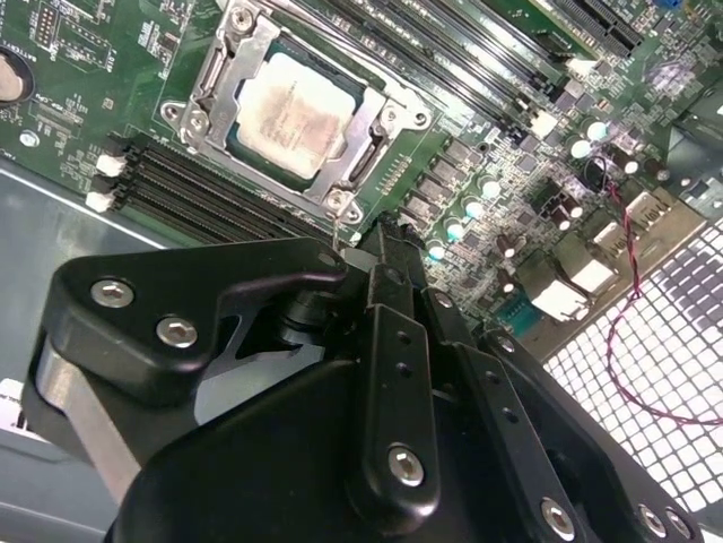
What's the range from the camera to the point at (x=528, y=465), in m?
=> Around 0.072 metres.
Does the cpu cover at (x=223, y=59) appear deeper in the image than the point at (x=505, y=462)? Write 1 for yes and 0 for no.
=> 1
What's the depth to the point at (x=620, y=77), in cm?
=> Around 18.5 centimetres.
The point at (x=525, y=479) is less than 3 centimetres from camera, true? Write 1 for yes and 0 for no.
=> 0
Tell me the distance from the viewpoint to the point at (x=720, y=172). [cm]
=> Around 18.0 centimetres.
